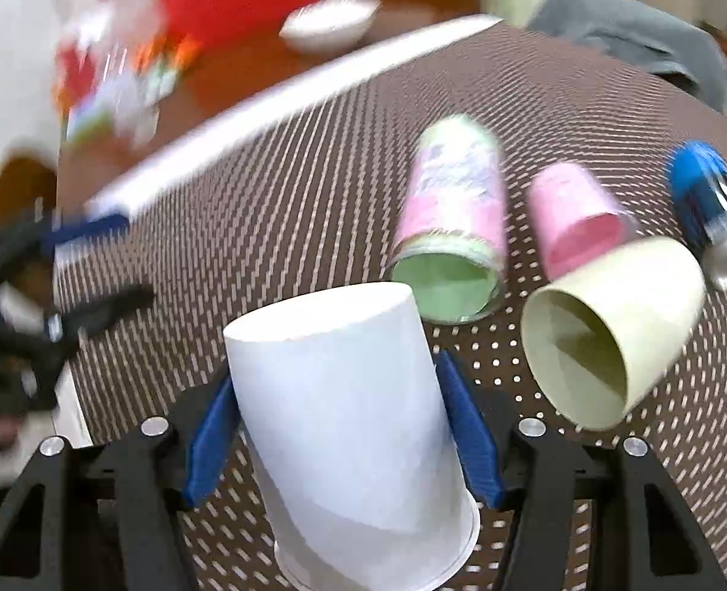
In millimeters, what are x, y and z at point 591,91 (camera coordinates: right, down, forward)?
(286, -240, 349)

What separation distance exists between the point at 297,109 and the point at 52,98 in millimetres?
927

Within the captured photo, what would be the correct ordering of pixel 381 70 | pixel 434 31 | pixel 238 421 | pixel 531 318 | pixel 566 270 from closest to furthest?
pixel 238 421 → pixel 531 318 → pixel 566 270 → pixel 381 70 → pixel 434 31

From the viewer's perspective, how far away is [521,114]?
330 mm

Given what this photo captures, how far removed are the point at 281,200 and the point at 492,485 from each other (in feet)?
0.903

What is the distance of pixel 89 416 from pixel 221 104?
425 mm

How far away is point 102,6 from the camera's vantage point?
0.574m

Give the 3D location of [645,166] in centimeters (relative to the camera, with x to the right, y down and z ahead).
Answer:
(26.9, -11.3, 26.5)

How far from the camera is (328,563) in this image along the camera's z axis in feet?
0.286

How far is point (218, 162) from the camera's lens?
35.3 centimetres

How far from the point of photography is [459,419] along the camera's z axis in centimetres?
9.3

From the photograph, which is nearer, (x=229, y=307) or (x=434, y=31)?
(x=229, y=307)

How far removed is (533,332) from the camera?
16.6 centimetres

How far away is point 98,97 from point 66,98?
0.358m

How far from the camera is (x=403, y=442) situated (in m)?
0.084

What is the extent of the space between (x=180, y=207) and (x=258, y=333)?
289 mm

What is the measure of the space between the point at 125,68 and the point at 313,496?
1.882 ft

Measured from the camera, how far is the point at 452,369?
103mm

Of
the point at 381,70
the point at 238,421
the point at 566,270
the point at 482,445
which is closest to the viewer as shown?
the point at 482,445

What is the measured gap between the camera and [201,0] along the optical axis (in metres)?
0.570

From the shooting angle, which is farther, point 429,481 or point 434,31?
point 434,31

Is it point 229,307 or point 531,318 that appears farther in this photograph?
point 229,307

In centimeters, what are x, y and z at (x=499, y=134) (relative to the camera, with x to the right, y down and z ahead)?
(13.0, -14.8, 31.3)
